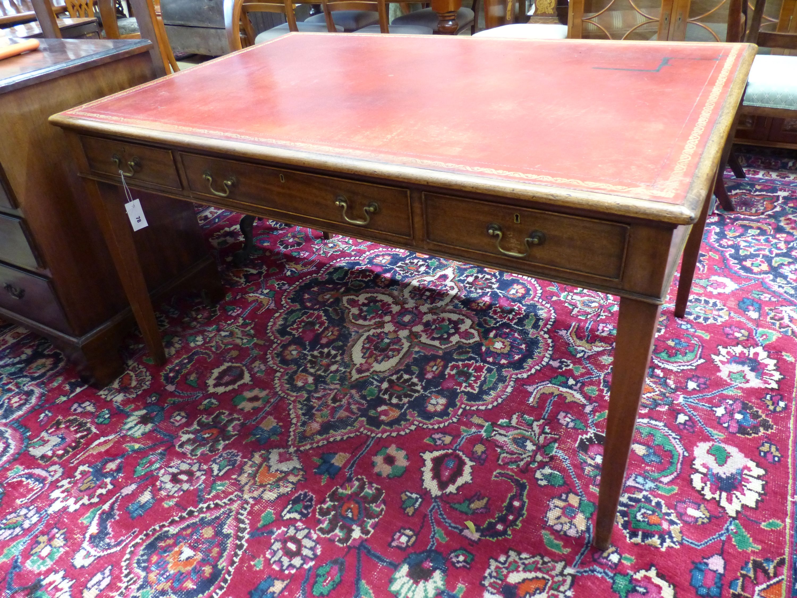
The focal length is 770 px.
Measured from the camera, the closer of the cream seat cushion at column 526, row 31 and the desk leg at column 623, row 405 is the desk leg.
